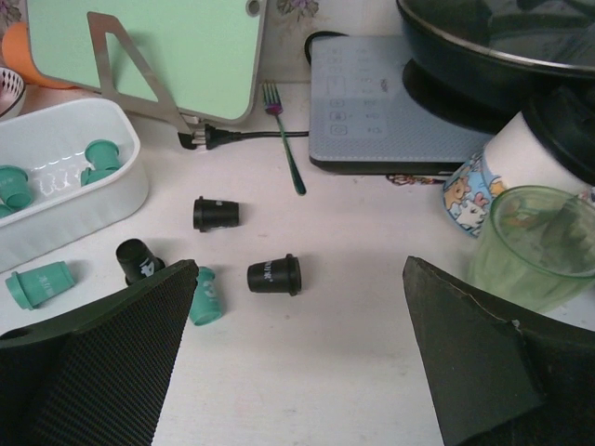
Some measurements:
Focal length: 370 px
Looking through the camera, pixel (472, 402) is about 4 inches away.
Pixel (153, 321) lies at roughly 4 inches from the camera.
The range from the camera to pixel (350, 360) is 11 inches.
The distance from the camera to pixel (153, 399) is 4 inches.
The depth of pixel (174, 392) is 11 inches.
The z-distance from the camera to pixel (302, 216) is 15 inches.
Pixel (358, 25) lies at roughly 21 inches from the camera.
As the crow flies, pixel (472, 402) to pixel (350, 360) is 8 inches.
